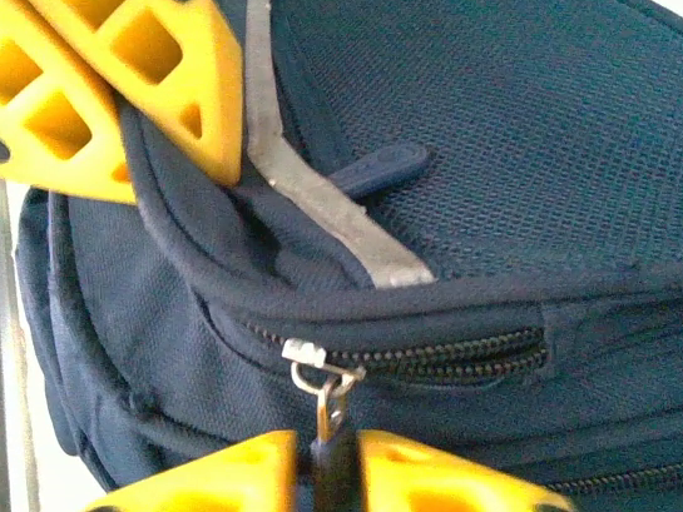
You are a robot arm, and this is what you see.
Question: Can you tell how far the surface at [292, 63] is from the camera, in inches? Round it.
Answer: 6 in or so.

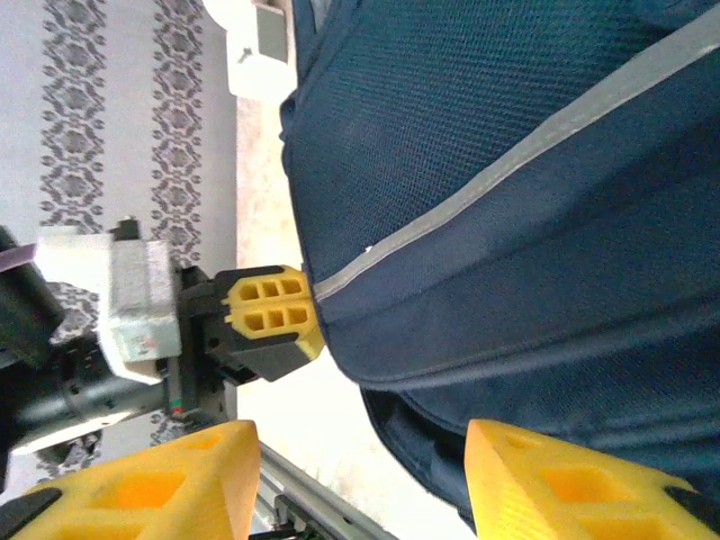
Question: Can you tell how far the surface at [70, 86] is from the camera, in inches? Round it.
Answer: 23 in or so.

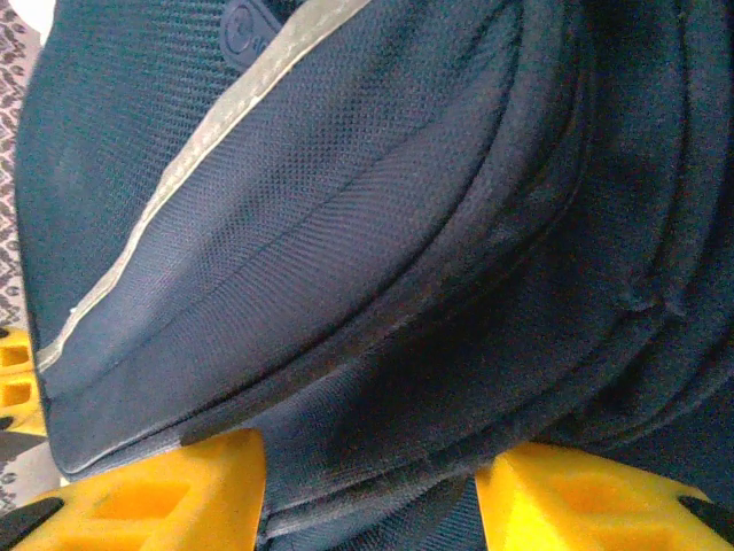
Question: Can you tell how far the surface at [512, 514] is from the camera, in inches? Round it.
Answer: 3 in or so.

